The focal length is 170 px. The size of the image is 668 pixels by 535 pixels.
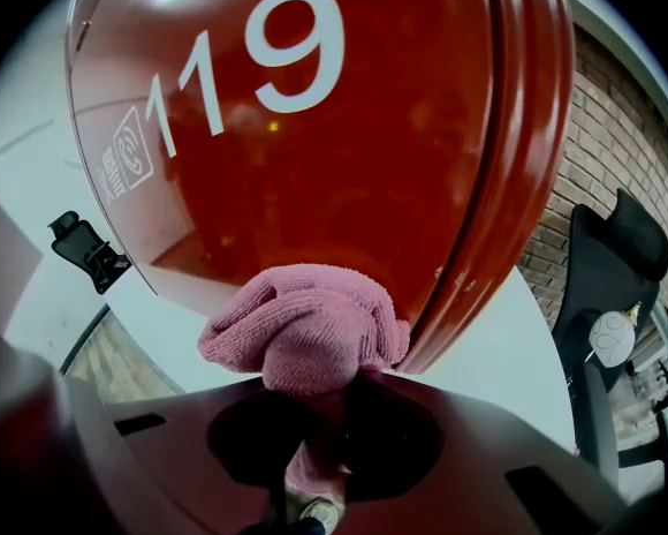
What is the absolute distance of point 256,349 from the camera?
8.1 cm

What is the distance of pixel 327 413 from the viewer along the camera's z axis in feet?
0.241

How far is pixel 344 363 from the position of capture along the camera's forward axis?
0.076 m

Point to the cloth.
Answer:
(304,325)

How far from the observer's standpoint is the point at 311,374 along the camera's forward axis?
0.238ft

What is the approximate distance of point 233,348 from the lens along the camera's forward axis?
0.258 ft

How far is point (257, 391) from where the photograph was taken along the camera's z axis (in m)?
0.062

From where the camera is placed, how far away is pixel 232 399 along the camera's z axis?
0.170 ft

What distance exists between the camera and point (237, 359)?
3.11 inches
